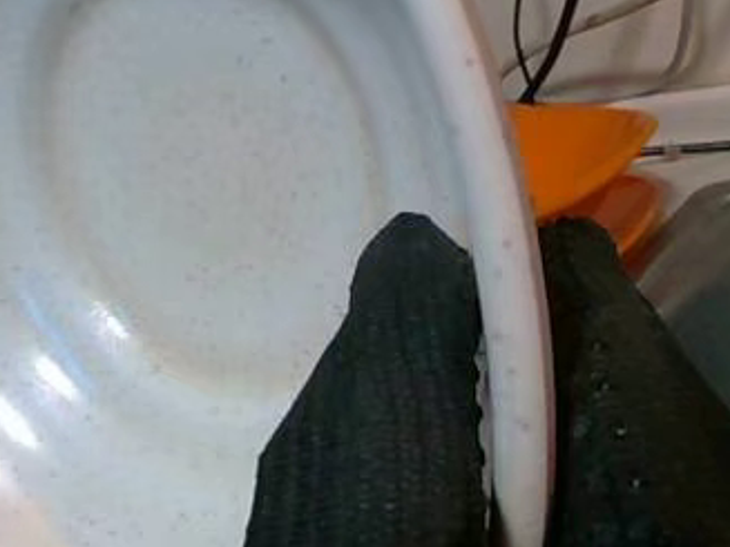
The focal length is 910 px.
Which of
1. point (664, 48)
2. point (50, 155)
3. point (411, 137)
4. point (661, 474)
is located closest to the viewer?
point (661, 474)

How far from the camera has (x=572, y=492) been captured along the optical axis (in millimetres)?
63

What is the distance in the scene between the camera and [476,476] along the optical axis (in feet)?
0.205

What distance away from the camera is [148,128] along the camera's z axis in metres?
0.139

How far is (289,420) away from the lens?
0.068 m

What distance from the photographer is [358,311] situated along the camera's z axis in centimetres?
7.6

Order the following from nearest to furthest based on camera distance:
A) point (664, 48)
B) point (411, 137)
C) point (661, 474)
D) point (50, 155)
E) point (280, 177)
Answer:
point (661, 474) < point (411, 137) < point (280, 177) < point (50, 155) < point (664, 48)

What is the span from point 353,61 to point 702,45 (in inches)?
18.92

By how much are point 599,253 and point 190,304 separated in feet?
0.281

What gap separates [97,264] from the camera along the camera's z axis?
0.519ft

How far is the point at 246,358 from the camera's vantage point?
0.475 feet

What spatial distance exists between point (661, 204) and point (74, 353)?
383 millimetres

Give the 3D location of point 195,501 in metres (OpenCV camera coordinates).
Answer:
(-0.027, 0.037, 0.152)

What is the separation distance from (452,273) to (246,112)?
58mm

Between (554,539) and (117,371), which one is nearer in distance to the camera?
(554,539)

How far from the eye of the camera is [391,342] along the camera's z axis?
0.070 metres

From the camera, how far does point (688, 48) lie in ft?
1.742

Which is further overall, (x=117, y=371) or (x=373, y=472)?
(x=117, y=371)

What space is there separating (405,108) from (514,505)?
0.052 m

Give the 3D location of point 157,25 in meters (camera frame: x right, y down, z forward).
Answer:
(-0.030, -0.036, 0.128)

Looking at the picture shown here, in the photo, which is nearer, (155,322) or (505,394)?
(505,394)

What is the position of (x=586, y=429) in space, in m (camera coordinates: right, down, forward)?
(0.016, 0.011, 0.064)

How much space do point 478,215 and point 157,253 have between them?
9.8 centimetres
